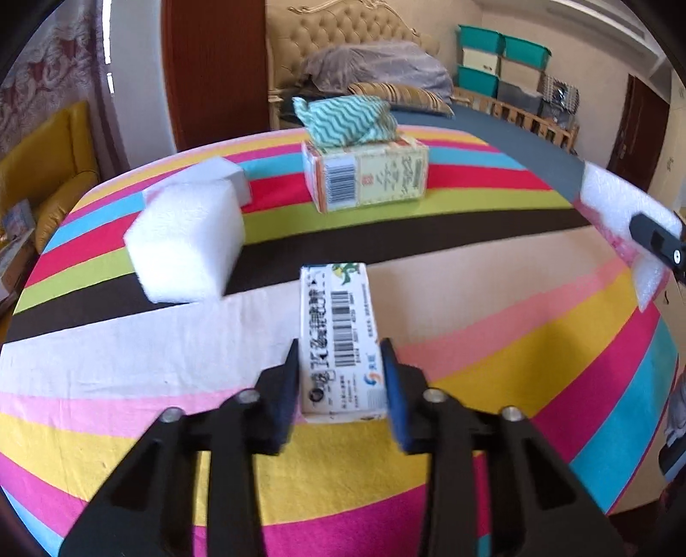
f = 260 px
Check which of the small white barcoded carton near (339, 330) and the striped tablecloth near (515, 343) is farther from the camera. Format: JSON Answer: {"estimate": "striped tablecloth"}
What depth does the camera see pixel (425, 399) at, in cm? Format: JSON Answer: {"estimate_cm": 7.6}
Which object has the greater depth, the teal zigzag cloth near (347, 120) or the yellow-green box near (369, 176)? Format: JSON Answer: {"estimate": "yellow-green box"}
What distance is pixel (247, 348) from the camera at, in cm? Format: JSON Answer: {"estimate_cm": 13.0}
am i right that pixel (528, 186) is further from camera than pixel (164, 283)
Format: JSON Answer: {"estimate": true}
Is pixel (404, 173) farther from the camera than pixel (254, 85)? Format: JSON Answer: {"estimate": false}
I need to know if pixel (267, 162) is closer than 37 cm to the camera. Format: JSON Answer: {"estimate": true}
